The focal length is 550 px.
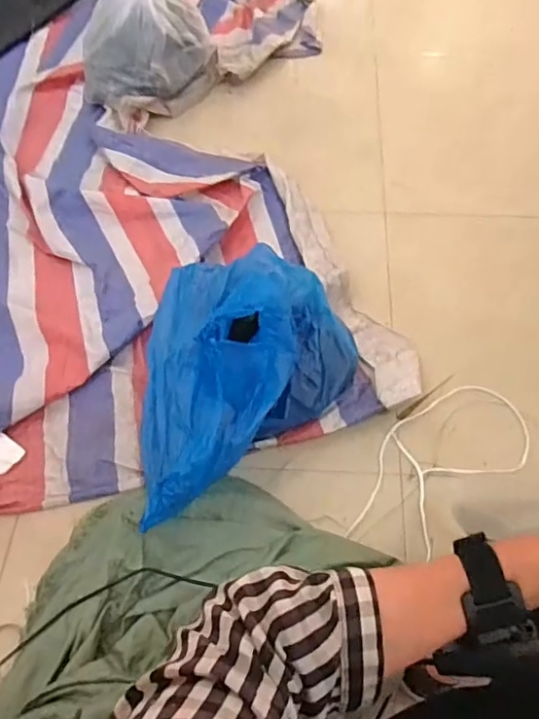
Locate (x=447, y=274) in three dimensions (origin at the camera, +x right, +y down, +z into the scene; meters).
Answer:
(0.349, -0.163, 1.100)

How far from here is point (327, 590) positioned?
32.0cm

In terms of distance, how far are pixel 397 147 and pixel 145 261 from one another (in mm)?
670

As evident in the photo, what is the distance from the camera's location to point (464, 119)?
4.608 ft

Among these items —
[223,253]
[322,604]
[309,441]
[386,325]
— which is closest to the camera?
[322,604]

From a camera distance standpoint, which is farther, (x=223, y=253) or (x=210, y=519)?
(x=223, y=253)

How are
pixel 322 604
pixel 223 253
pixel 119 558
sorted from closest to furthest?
1. pixel 322 604
2. pixel 119 558
3. pixel 223 253

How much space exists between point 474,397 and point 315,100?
91.5 centimetres

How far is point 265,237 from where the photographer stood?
119.0 centimetres

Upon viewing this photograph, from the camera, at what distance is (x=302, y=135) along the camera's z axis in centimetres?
140.5

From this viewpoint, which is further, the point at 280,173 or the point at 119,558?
the point at 280,173

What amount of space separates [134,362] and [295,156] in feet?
2.253

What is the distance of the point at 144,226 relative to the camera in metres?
1.192

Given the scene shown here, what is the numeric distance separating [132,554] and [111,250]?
24.54 inches

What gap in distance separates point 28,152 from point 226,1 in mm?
806

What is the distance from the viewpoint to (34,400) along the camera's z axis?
94.3cm

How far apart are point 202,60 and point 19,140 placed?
485mm

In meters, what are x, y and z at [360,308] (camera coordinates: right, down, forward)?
(0.175, -0.094, 1.070)

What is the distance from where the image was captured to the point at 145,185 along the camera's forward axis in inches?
49.30

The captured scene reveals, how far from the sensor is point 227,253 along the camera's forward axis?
1165mm

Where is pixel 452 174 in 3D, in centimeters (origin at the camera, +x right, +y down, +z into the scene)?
(41.6, -41.4, 129.3)

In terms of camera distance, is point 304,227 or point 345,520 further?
point 304,227

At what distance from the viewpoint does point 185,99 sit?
56.86 inches
